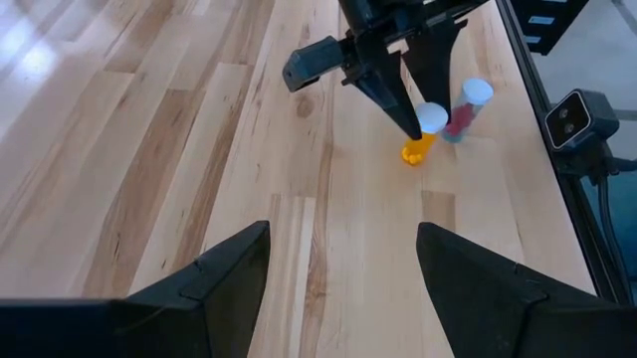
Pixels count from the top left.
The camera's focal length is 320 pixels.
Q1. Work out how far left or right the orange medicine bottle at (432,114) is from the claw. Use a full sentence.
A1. The sideways correction needed to align the end effector with the orange medicine bottle at (432,114) is 7.8 cm to the right.

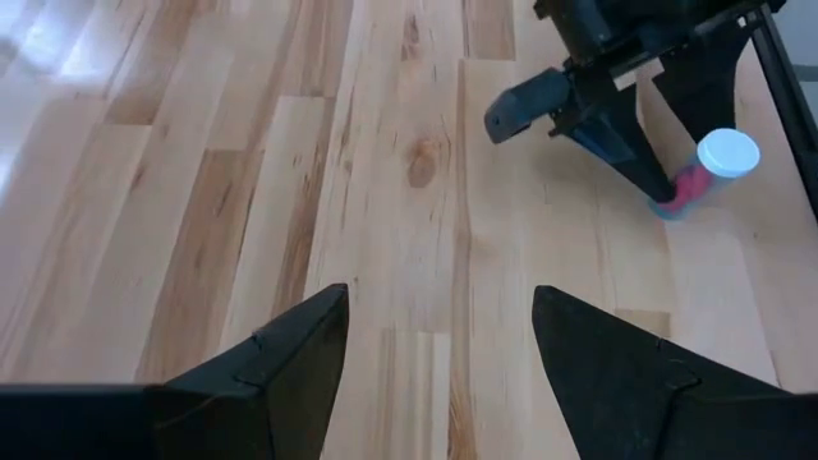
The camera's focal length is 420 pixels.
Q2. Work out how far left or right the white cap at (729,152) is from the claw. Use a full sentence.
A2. The sideways correction needed to align the end effector with the white cap at (729,152) is 15.0 cm to the right.

